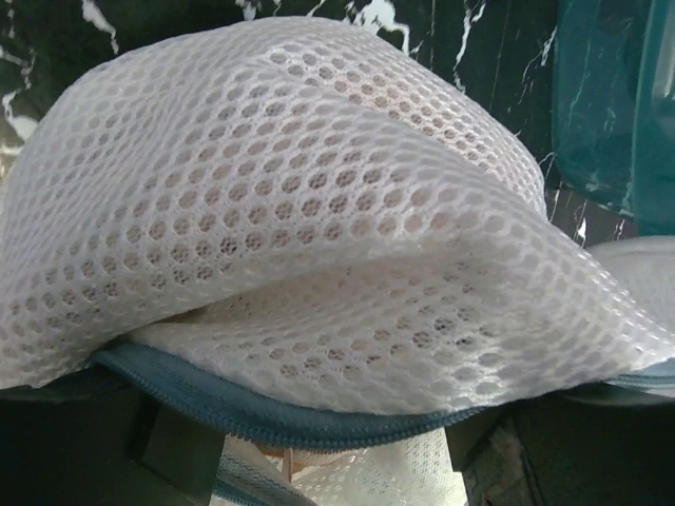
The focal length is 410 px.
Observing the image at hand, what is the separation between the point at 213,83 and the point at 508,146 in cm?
7.5

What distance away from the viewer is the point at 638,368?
7.2 centimetres

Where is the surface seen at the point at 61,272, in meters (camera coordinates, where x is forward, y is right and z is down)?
(0.078, -0.053, 0.003)

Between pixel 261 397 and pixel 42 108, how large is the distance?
0.11m

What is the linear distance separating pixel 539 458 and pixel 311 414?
40mm

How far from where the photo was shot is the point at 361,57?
0.307 feet

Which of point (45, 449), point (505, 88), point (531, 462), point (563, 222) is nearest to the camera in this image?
point (45, 449)

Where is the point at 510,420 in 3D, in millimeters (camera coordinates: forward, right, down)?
(81, 34, 32)

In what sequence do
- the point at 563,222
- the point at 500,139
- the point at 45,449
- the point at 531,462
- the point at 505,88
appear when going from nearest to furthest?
1. the point at 45,449
2. the point at 531,462
3. the point at 500,139
4. the point at 505,88
5. the point at 563,222

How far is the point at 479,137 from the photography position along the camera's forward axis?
102mm

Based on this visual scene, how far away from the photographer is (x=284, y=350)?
71 millimetres

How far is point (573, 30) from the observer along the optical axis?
178 millimetres

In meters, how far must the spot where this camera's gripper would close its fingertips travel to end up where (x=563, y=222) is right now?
0.17

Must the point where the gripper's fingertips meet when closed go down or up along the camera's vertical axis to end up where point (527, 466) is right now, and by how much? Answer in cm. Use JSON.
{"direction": "down", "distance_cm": 1.9}

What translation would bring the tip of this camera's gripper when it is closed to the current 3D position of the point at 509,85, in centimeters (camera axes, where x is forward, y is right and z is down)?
(3.6, 7.9, -9.7)

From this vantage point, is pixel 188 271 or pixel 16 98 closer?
pixel 188 271

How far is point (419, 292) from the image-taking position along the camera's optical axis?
0.07 m

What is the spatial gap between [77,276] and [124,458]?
0.112 ft

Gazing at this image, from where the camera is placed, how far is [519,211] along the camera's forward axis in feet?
0.23

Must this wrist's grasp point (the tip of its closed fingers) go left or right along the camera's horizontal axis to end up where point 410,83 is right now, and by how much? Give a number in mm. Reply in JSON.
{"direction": "right", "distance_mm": 19}

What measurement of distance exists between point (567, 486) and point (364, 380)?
0.120ft

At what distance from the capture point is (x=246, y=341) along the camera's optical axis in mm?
74

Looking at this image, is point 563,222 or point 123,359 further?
point 563,222

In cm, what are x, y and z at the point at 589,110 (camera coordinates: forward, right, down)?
(18.6, 11.4, -6.7)

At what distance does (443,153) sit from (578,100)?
15.5 cm

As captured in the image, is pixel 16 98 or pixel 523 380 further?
pixel 16 98

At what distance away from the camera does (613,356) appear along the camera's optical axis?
71 millimetres
